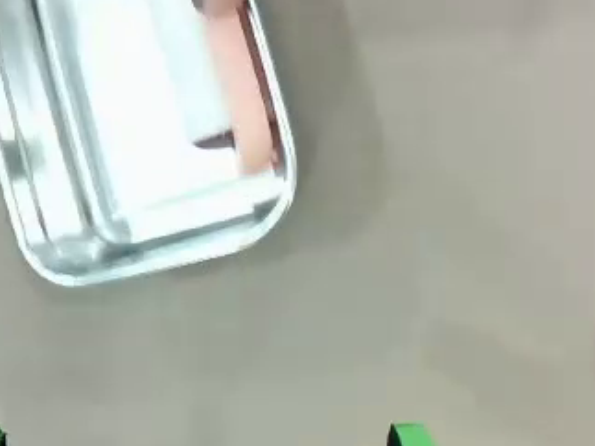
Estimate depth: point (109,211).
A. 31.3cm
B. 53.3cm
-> A
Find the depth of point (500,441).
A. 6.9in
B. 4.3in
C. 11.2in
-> C
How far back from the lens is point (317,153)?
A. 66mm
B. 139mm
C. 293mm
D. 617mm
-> C
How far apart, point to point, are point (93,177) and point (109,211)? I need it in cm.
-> 1.8cm
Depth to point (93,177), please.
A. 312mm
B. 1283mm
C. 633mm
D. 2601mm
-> A
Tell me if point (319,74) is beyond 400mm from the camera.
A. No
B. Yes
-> A
